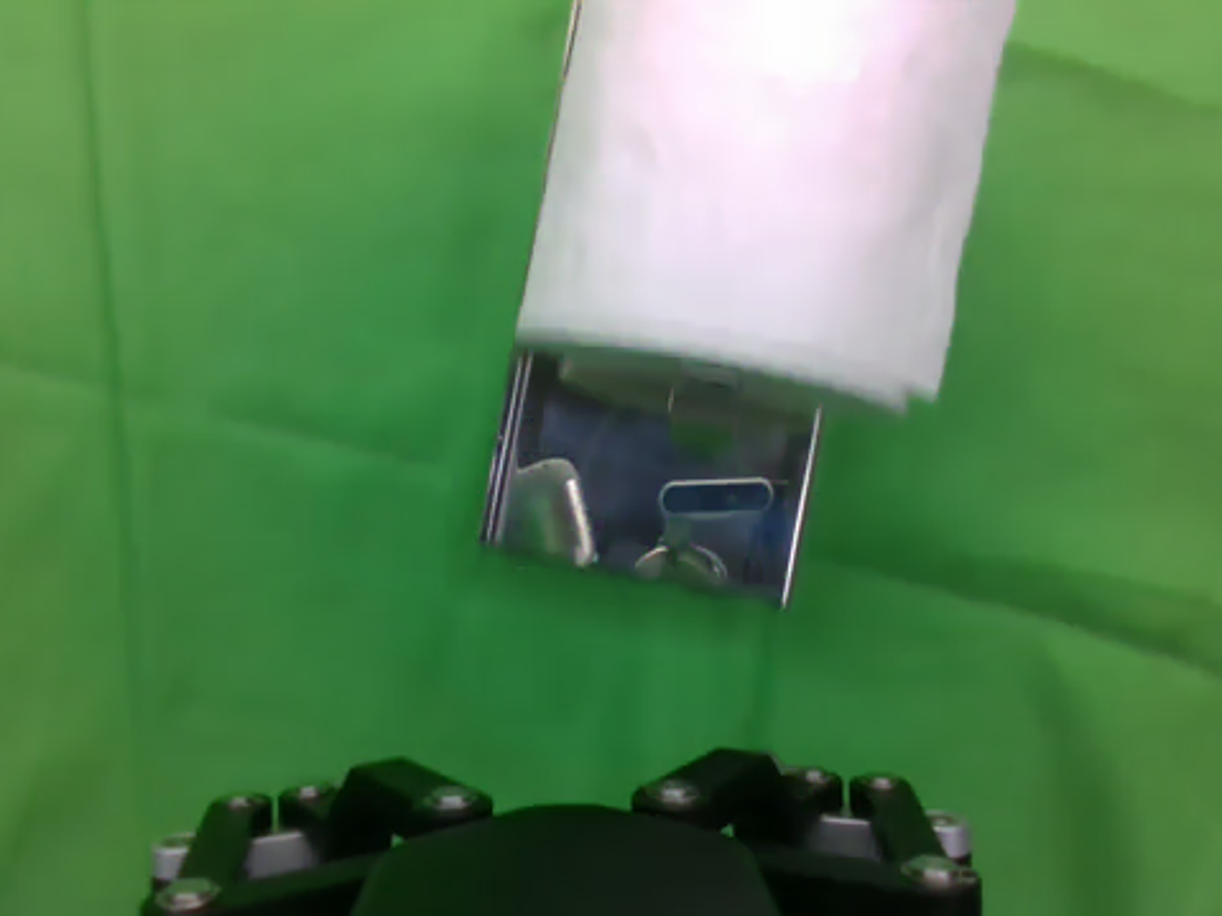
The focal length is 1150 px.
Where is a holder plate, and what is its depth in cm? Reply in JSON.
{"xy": [651, 498], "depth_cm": 35.8}
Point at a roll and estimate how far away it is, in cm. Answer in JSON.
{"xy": [766, 179], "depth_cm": 25.7}
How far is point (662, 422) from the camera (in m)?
0.359
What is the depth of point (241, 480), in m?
0.363
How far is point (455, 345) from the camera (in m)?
0.365
